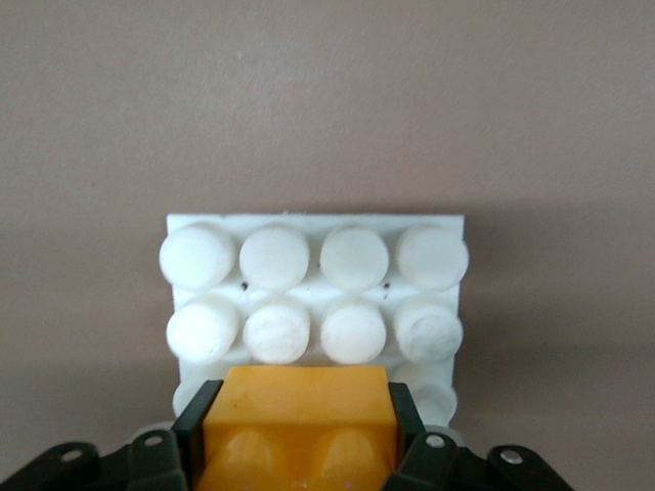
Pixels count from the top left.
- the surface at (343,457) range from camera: 11.6 centimetres
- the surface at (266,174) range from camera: 17.1 centimetres
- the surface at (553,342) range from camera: 18.9 centimetres
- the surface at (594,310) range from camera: 18.6 centimetres
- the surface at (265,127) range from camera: 16.7 centimetres
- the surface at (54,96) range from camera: 16.3 centimetres
